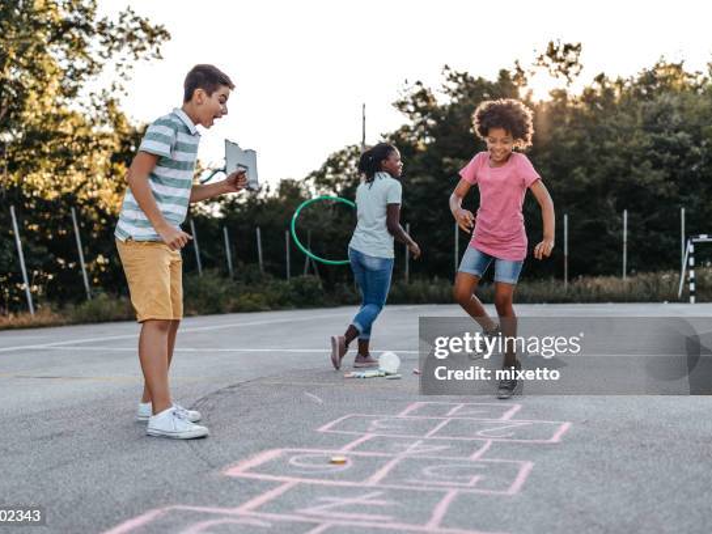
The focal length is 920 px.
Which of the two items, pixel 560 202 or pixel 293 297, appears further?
pixel 560 202

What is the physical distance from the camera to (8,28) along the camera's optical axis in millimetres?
21124

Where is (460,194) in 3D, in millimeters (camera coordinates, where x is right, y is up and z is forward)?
(731, 511, 6480)

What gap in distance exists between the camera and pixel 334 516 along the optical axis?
311 centimetres

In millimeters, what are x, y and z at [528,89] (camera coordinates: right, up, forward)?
(6230, 6421, 33407)

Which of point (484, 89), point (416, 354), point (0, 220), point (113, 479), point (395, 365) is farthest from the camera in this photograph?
point (484, 89)

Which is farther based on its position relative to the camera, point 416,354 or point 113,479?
point 416,354

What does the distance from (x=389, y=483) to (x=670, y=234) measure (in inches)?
1033

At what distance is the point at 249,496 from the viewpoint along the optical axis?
11.1ft

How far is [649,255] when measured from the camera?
27.5 metres

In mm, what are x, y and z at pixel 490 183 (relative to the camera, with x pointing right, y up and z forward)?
(901, 558, 6193)

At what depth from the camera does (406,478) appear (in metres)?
3.62

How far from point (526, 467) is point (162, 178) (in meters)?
2.31

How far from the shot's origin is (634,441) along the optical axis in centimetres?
423

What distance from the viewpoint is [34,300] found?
70.1 feet

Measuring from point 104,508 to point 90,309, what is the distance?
15.3 m

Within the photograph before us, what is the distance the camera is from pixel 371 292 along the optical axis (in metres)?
7.39

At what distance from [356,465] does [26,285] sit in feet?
53.9

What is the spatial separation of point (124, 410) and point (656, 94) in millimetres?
37226

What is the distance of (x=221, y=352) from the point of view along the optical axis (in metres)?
9.31

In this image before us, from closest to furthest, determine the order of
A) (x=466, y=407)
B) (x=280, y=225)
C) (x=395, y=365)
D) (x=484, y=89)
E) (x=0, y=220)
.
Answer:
(x=466, y=407) < (x=395, y=365) < (x=0, y=220) < (x=280, y=225) < (x=484, y=89)

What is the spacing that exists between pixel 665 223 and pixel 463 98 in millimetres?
9256
